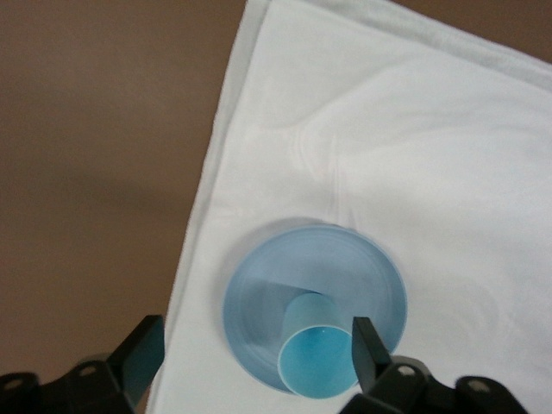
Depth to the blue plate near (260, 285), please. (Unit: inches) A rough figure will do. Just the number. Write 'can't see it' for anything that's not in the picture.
14

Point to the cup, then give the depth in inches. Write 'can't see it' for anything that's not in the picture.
(316, 357), 14in

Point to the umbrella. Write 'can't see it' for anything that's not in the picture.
can't see it

